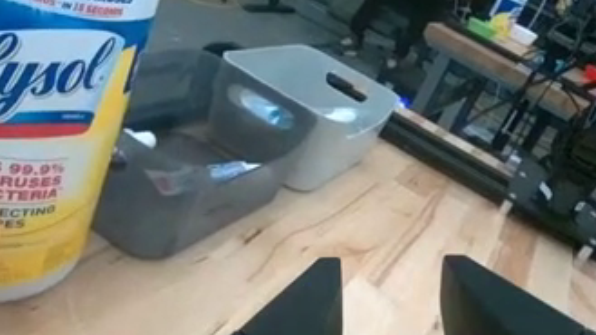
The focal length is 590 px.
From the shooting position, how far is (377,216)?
57.1 cm

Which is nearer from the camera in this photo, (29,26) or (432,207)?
(29,26)

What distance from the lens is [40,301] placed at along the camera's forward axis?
32.8cm

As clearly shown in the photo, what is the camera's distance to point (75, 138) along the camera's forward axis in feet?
0.931

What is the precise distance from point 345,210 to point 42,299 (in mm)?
294

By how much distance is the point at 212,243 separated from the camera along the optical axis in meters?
0.433

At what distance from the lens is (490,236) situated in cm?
62.5

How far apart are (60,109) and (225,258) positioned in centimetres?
18.7

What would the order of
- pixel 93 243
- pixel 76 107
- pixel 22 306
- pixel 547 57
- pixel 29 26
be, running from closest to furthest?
pixel 29 26, pixel 76 107, pixel 22 306, pixel 93 243, pixel 547 57

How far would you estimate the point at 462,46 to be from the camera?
194.6cm

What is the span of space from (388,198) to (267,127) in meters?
0.165

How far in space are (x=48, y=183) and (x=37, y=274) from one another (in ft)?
0.197

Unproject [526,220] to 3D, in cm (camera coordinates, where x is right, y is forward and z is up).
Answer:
(28.5, 70.9, -6.5)

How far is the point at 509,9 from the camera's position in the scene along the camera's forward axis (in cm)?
230.9

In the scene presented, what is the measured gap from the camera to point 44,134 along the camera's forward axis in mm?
272

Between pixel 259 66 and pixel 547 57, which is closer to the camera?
pixel 259 66

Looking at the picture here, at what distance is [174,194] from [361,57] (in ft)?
14.433

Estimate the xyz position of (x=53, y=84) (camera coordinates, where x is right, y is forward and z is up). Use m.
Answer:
(-0.104, 0.261, 0.036)

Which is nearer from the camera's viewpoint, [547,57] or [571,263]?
[571,263]

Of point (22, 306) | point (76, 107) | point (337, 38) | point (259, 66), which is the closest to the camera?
point (76, 107)

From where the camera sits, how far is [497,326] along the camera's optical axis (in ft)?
0.249

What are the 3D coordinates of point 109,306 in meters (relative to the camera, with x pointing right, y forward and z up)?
(-0.107, 0.344, -0.080)
